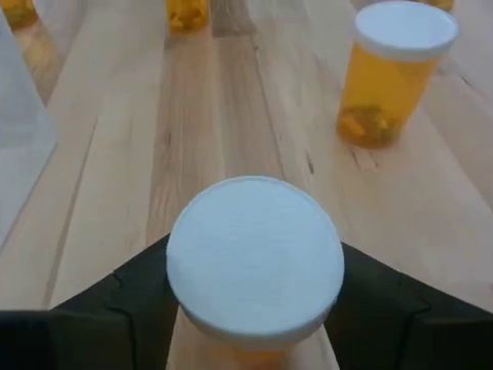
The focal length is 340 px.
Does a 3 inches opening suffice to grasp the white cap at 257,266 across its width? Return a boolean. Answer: true
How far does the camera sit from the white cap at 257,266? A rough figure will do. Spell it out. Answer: three inches
